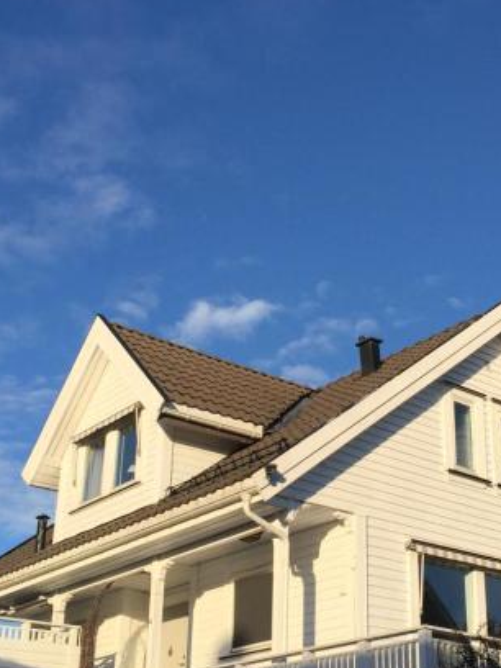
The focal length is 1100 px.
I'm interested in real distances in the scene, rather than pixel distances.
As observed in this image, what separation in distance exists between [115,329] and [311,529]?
6933 millimetres

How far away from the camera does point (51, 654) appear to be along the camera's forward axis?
19.9 m

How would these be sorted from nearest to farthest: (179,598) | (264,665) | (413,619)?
(264,665)
(413,619)
(179,598)

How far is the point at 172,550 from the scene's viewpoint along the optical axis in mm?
18268

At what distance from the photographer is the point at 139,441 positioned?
20866 mm

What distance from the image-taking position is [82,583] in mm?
20961

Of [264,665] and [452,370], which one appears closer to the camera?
[264,665]

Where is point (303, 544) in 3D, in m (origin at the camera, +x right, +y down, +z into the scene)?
(0.87, 3.44, 17.84)

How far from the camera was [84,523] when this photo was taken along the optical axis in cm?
2203

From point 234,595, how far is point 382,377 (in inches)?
178

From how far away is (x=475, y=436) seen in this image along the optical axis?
1982 centimetres

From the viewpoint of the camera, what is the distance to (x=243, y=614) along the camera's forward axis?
1850 cm

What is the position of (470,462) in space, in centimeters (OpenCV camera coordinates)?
(397, 232, 1956)

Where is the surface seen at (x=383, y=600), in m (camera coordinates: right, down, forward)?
(2.04, 4.09, 16.62)

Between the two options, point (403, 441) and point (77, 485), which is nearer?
point (403, 441)

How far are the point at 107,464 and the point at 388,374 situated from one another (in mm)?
6420

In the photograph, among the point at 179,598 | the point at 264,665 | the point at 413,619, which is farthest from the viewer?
the point at 179,598

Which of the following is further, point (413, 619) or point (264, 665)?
point (413, 619)

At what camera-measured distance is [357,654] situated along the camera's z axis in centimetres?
1268

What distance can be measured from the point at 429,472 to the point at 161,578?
190 inches

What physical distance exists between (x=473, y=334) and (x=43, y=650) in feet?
31.6

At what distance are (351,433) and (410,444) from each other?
1876 millimetres

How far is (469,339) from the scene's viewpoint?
773 inches
